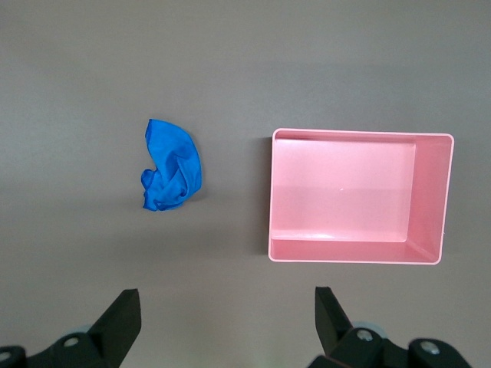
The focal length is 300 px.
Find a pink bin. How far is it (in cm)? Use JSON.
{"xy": [358, 195], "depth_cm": 63.6}
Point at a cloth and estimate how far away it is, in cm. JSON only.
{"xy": [171, 184], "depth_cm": 59.4}
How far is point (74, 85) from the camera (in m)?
0.607
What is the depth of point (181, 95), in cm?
61.1
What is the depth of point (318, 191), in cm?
63.4
